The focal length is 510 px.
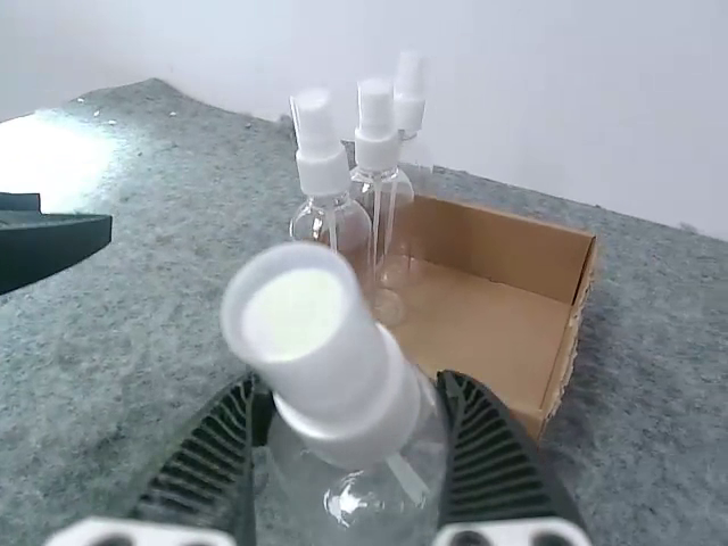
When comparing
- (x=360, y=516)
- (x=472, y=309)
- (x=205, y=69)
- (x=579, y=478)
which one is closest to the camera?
(x=360, y=516)

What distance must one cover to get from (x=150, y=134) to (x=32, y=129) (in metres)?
0.135

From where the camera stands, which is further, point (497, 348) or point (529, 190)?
point (529, 190)

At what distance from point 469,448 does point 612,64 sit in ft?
1.237

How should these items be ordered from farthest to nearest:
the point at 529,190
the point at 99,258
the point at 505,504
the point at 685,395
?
the point at 529,190, the point at 99,258, the point at 685,395, the point at 505,504

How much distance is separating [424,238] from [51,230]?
23.5 centimetres

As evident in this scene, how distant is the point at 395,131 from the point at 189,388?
17.3cm

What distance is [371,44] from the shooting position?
47.7 cm

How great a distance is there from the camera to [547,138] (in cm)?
43.4

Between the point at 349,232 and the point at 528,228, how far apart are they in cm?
13.0

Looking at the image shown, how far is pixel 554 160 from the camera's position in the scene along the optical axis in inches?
17.35

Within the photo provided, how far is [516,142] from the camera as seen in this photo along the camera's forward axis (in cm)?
45.0

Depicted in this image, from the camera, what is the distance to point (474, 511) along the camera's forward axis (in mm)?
84

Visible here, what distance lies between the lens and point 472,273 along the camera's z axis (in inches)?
14.05

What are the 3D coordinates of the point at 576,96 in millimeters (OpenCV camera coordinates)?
(159, -140, 406)

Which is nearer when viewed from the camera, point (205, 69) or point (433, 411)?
point (433, 411)

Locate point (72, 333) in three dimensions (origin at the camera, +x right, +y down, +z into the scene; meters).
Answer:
(-0.182, 0.036, 0.310)

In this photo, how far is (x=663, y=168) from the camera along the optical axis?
0.399m

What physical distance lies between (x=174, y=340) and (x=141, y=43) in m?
0.503

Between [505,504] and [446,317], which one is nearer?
[505,504]

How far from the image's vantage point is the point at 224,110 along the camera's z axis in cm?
61.9

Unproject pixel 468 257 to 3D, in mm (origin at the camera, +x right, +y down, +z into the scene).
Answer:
(64, -11, 351)

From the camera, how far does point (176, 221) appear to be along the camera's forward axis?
41.3 centimetres
